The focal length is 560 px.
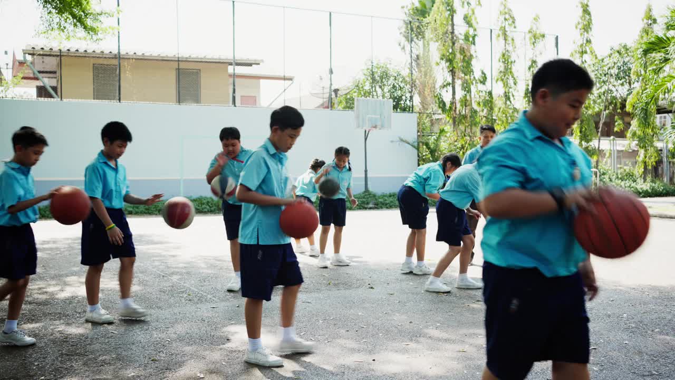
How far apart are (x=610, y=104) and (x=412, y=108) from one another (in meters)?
11.6

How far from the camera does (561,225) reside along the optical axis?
2.40 meters

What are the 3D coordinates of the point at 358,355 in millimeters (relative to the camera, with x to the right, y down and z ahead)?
(166, 1286, 4371)

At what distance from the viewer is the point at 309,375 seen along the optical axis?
3.95m

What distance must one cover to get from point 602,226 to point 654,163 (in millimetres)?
27562

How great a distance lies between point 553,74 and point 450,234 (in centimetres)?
464

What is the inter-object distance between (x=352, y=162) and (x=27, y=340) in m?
21.0

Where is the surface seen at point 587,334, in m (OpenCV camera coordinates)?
(1.08, 0.62, 2.43)

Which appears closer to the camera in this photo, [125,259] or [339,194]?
[125,259]

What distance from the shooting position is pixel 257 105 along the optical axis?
81.9ft

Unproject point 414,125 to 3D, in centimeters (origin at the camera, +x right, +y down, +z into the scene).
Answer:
(363, -305, 2666)

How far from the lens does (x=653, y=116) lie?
2356 cm

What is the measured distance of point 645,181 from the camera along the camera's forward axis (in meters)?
29.6

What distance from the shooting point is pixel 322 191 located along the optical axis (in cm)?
570

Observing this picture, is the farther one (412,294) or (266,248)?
(412,294)

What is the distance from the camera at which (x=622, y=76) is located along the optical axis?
1187 inches

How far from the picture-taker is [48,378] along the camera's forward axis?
3865 millimetres

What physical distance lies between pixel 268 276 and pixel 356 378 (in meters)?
0.94

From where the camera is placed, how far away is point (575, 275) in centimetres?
247

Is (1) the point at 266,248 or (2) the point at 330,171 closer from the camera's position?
(1) the point at 266,248

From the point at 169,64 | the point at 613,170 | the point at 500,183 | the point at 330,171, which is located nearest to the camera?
the point at 500,183

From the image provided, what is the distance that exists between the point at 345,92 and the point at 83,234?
2256 centimetres

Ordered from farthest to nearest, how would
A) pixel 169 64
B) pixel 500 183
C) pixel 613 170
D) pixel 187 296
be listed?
pixel 613 170, pixel 169 64, pixel 187 296, pixel 500 183
